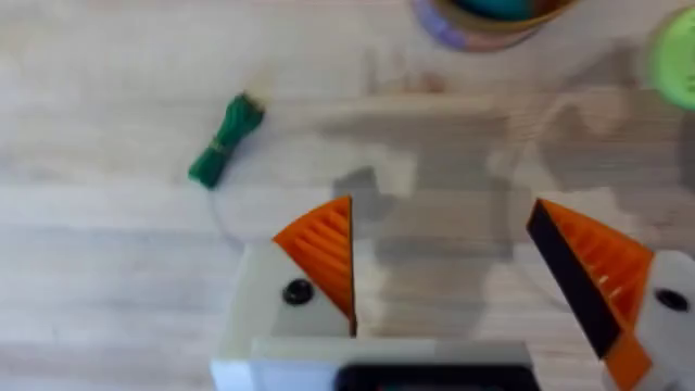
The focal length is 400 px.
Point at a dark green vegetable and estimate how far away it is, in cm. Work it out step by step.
Pixel: (226, 142)
Opposite edges: (199, 182), (253, 99)
Size in pixels = √((253 - 199)² + (182 - 99)²) = 99 px
Physical size ≈ 9.5 cm
Depth = focal length · physical size / size in pixels = 400 · 9.5 / 99 = 38.4 cm
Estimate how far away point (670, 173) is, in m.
0.354
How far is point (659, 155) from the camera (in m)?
0.354
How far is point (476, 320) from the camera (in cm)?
38.6
